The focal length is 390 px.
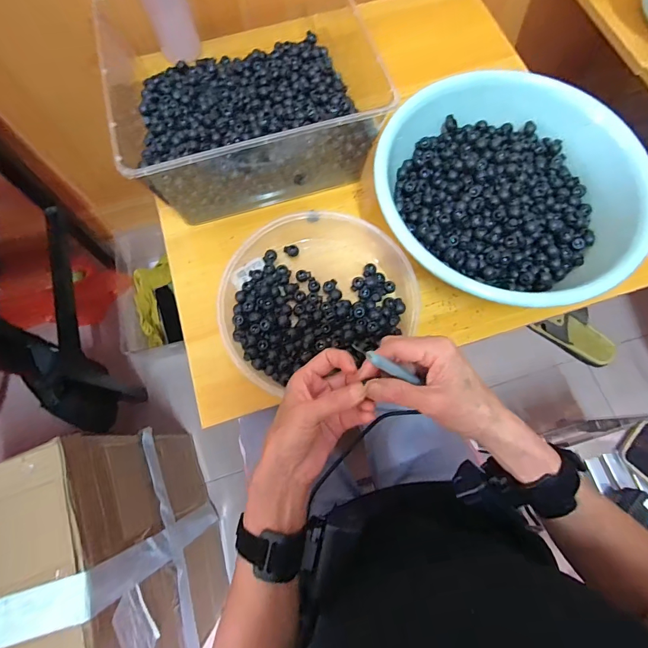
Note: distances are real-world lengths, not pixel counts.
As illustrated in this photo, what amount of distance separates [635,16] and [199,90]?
0.71 meters

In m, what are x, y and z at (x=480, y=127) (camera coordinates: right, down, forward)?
(0.208, -0.265, 0.511)

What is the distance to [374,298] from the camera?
0.47m

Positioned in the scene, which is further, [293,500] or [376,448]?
[376,448]

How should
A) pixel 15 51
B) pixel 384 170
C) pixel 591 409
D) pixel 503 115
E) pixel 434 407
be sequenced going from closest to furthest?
pixel 434 407
pixel 384 170
pixel 503 115
pixel 15 51
pixel 591 409

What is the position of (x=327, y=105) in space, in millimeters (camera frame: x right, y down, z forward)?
(3, -287, 493)

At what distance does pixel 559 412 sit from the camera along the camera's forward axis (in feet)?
3.09

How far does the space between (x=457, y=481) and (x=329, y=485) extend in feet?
0.71

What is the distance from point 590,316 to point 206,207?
0.97 meters

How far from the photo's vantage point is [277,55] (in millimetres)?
543

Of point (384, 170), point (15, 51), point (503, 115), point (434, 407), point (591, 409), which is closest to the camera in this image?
point (434, 407)

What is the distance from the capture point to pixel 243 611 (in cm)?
31.9

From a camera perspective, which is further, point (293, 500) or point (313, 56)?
point (313, 56)

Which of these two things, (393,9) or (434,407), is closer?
(434,407)

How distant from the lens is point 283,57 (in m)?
0.54

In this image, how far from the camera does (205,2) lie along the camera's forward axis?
22.91 inches

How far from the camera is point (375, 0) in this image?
2.113ft

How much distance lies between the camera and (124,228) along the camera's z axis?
3.229 feet

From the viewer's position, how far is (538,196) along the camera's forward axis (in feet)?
1.53

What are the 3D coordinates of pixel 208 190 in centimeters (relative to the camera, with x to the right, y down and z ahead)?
(-13.5, -15.7, 44.1)

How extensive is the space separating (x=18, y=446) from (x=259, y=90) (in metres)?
0.91

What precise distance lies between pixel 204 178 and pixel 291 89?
206 millimetres

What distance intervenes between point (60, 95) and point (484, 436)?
86.3 cm
